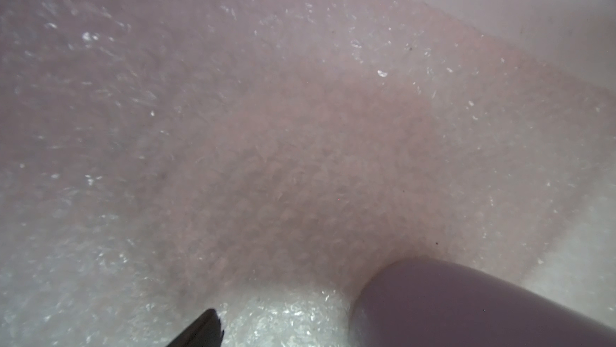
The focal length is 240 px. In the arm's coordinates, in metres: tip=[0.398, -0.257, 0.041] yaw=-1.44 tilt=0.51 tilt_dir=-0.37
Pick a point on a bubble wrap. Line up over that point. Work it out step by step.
Bubble wrap: at (283, 165)
Spot straight below the gripper: (315, 296)
Offset right in the picture ≈ -0.015 m
Offset up in the picture ≈ 0.061 m
Picture right, in the arm's axes = (cos(yaw), sin(yaw)) = (cos(-1.44), sin(-1.44)) = (0.130, -0.991)
Picture up, in the arm's axes = (-sin(yaw), cos(yaw)) = (0.991, 0.130)
Move = offset right × picture right + offset up × picture up = -0.015 × (0.130, -0.991) + 0.061 × (0.991, 0.130) = (0.059, 0.023) m
Goal = tip + move = (0.398, -0.257) + (0.059, 0.023) = (0.457, -0.234) m
Length of the move = √(0.059² + 0.023²) = 0.063 m
Lined up before moving (within 0.02 m)? 0.063 ≥ 0.02, so no
